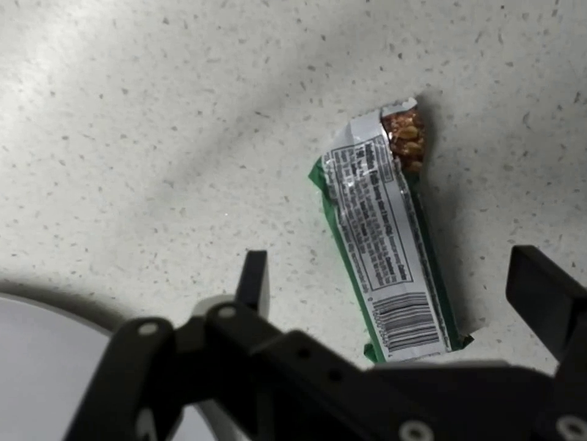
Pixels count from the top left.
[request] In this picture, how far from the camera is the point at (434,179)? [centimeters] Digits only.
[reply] 20.1
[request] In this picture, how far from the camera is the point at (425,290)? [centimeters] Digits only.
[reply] 20.0
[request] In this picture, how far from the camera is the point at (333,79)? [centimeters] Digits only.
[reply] 18.6
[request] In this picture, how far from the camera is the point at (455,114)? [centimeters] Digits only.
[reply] 18.7
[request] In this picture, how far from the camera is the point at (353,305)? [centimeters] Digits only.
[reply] 23.8
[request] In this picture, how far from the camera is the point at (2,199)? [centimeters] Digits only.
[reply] 22.8
